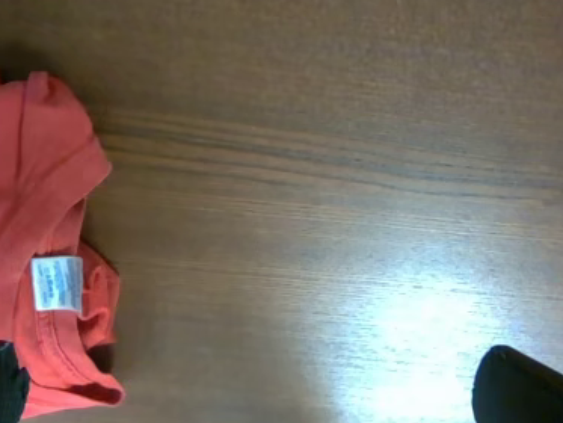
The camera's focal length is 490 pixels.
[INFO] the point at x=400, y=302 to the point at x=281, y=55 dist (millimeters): 198
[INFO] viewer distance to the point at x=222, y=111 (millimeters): 313
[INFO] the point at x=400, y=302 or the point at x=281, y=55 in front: point at x=281, y=55
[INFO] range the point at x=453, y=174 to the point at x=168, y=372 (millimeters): 251
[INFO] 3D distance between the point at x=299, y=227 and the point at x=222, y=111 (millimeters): 96
